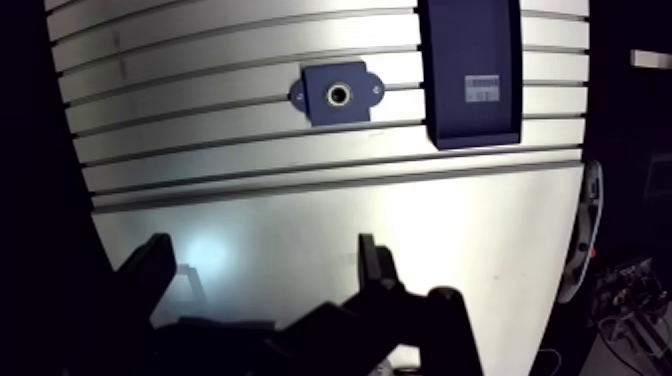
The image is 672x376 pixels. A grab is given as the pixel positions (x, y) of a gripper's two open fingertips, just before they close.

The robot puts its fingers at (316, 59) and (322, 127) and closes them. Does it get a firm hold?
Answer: Yes

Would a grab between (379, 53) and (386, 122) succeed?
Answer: No

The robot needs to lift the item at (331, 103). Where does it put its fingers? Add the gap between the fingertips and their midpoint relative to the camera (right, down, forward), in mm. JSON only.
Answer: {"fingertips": [[328, 58], [335, 127]], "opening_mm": 90, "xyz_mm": [0, -132, 469]}

